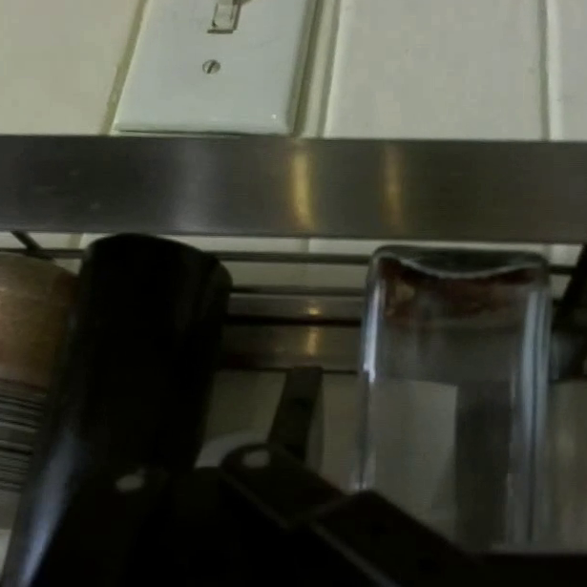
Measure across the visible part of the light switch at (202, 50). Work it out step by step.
Real size ≈ 7.0 cm
Endpoints: (134, 50), (306, 52)
Size in pixels = √((306 − 134)² + (52 − 50)²) = 172 px
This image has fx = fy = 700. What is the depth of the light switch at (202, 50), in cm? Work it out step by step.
Distance from the camera = focal length × real size / size in pixels = 700 × 7.0 / 172 = 28.5 cm
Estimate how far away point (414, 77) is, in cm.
27.4
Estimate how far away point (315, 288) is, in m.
0.23
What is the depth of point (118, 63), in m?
0.28
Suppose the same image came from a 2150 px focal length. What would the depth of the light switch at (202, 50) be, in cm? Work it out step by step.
Distance from the camera = focal length × real size / size in pixels = 2150 × 7.0 / 172 = 87.5 cm
